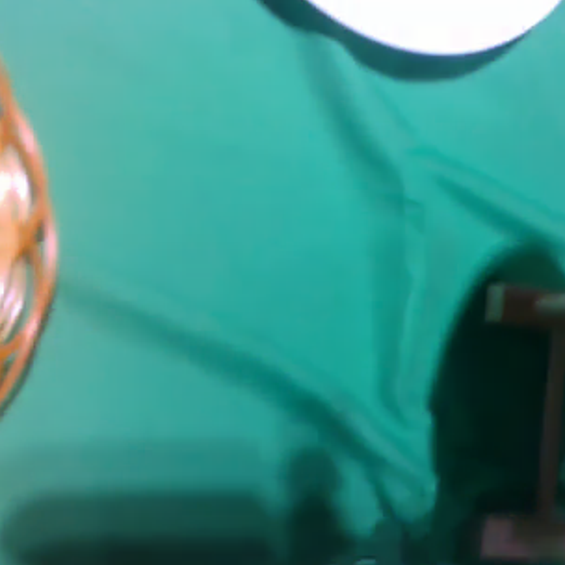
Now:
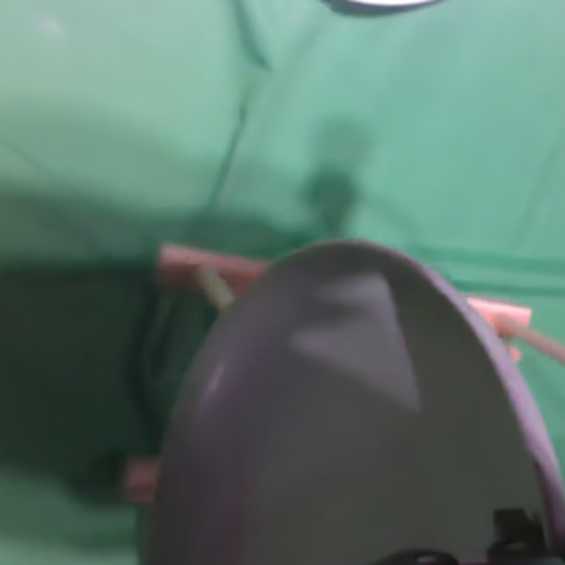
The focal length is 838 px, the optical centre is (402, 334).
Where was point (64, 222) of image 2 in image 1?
[221, 354]
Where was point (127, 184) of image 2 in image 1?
[273, 299]
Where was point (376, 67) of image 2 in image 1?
[474, 123]
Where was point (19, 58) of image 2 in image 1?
[144, 199]
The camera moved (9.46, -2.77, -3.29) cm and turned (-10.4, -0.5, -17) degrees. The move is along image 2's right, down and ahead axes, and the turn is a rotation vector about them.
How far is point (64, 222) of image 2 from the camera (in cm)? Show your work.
In image 1: (221, 354)
Lens distortion: small
Corrected for the turn = (221, 354) rotated by (10.4, 0.5, 17) degrees = (250, 149)
Parallax in x = 250 - 64 = 186 px
Pixels from centre = 250 - 402 = -152 px
Depth = (focal length * move right - pixels from centre * move ahead) / parallax = (838 * 9.46 - (-152) * (-3.29)) / 186 = (7927.48 - 500.08) / 186 = 7427.4 / 186 = 39.9 cm
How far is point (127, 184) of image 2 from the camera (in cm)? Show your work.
In image 1: (273, 299)
Lens distortion: small
Corrected for the turn = (273, 299) rotated by (10.4, 0.5, 17) degrees = (316, 110)
Parallax in x = 316 - 127 = 189 px
Pixels from centre = 316 - 402 = -86 px
Depth = (focal length * move right - pixels from centre * move ahead) / parallax = (838 * 9.46 - (-86) * (-3.29)) / 189 = (7927.48 - 282.94) / 189 = 7644.54 / 189 = 40.4 cm
